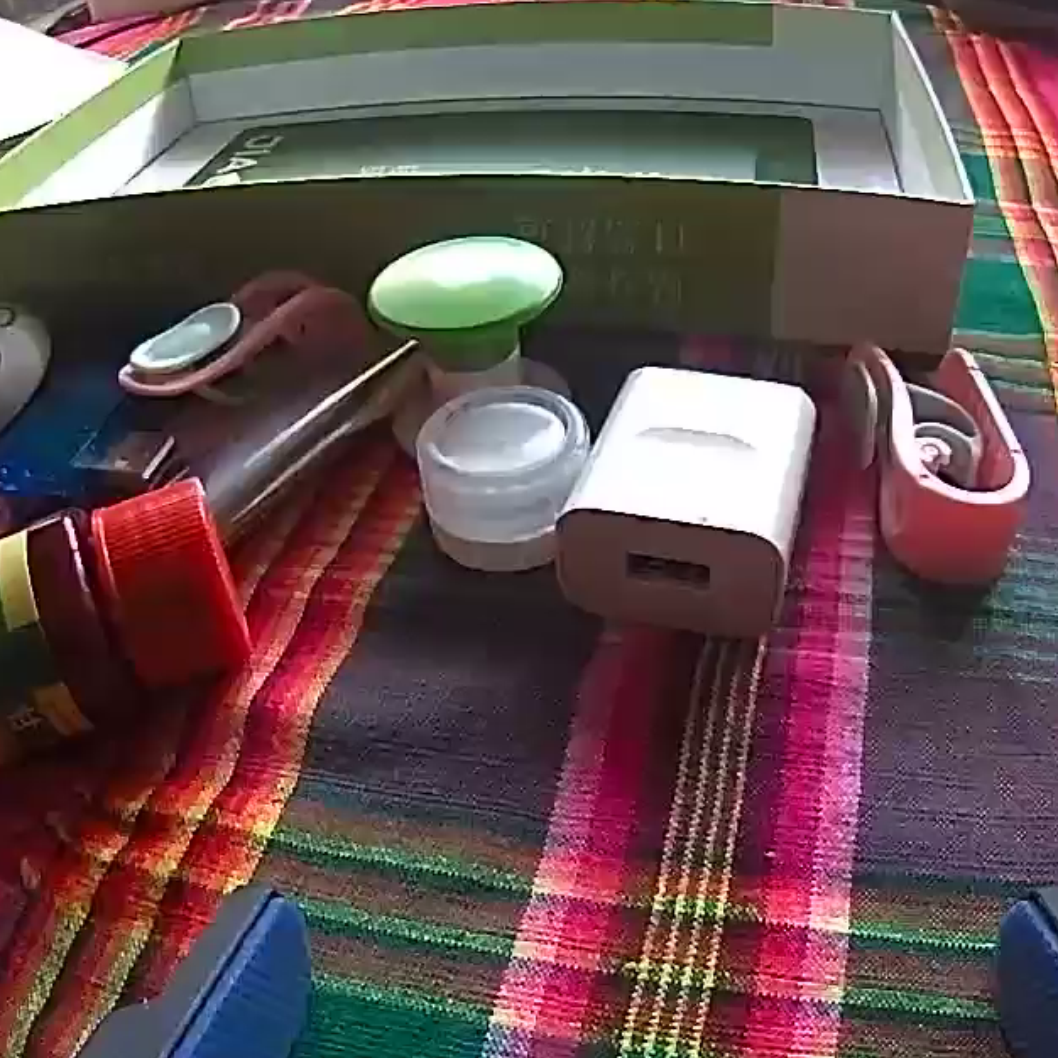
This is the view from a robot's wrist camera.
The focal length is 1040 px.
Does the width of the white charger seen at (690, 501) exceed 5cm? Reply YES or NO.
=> NO
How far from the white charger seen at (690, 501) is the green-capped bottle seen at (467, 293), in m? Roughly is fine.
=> 0.06m
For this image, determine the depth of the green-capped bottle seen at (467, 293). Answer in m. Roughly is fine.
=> 0.17m
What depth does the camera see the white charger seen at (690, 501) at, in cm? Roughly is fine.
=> 15cm
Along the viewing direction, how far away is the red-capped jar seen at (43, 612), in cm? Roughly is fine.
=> 12cm
